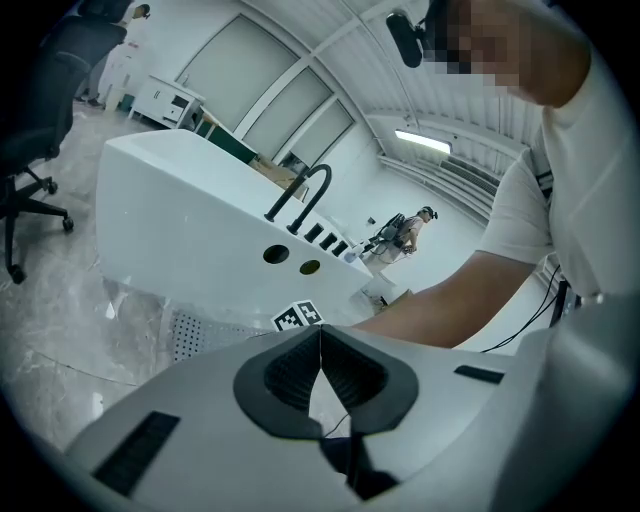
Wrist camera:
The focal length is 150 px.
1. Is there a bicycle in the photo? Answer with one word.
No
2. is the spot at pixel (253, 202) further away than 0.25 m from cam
Yes
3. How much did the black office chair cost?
The photo doesn't show the chair's price, so I can't tell.
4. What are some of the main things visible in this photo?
There are black gripper jaws, a large white counter-like unit, a black office chair, a black-and-white marker, windows and several people.
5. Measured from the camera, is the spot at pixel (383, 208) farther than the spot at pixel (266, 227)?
Yes
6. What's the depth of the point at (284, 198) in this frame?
From the look of it, the point at (284, 198) is 0.49 m from the camera.
